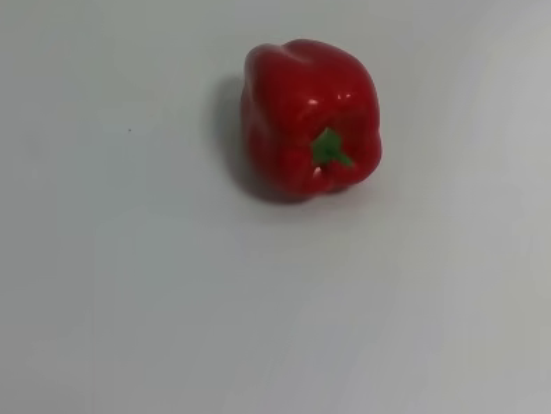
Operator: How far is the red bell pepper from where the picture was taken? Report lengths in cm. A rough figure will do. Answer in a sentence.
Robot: From the look of it, the red bell pepper is 42 centimeters from the camera.
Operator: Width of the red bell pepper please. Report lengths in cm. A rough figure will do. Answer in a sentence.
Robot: To fit around the red bell pepper, the fingers should spread 7 centimeters.
